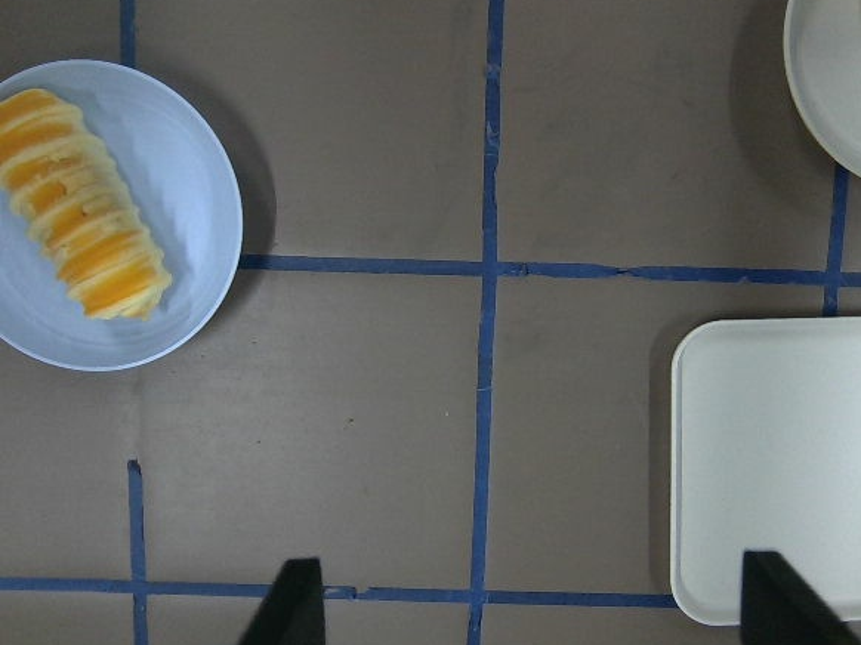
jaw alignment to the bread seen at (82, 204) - Left by 256 mm, up by 100 mm
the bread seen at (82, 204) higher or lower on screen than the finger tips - Higher
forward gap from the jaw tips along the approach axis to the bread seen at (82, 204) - 275 mm
